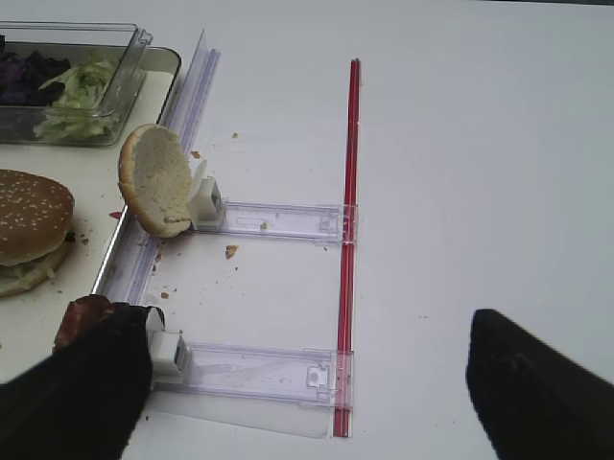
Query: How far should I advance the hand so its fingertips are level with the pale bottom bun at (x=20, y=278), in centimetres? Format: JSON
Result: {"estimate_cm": 21.0}
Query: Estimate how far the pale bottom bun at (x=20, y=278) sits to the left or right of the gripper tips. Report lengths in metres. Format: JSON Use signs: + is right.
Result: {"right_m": -0.212}
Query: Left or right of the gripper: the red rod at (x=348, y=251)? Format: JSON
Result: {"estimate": "right"}
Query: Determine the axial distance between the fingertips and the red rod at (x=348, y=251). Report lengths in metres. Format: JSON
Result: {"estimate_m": 0.252}
